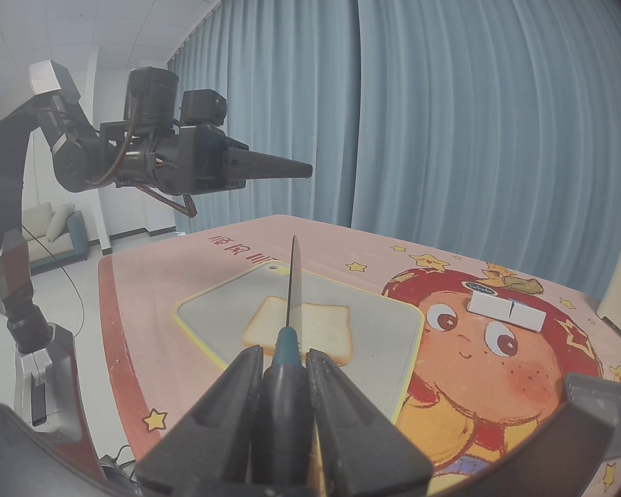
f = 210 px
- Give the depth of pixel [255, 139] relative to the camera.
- 55.4 in
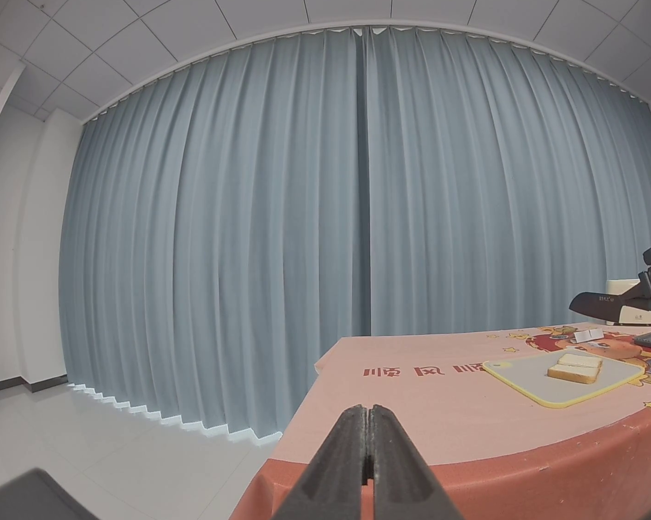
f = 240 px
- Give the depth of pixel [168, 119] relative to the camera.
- 62.9 in
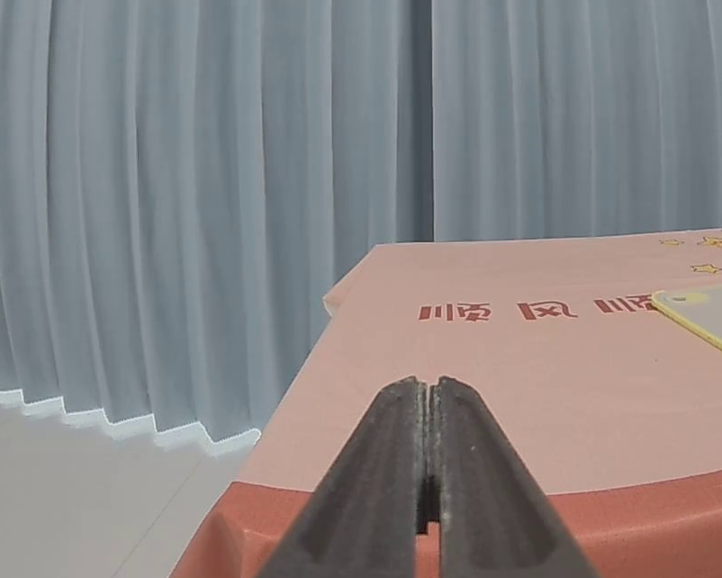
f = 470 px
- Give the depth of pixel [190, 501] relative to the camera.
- 50.2 in
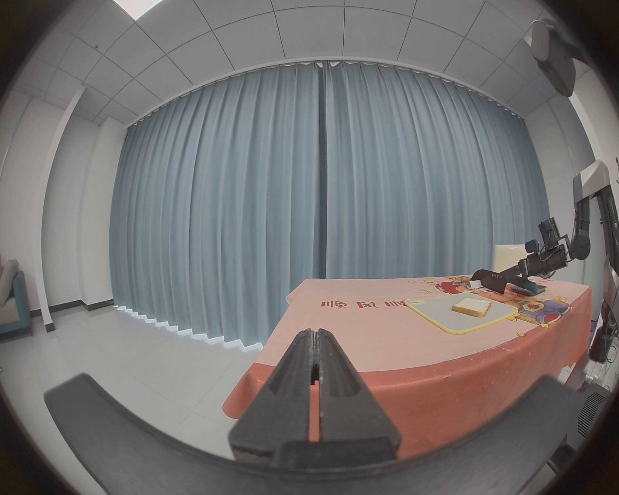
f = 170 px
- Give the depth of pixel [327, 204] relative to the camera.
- 46.1 in
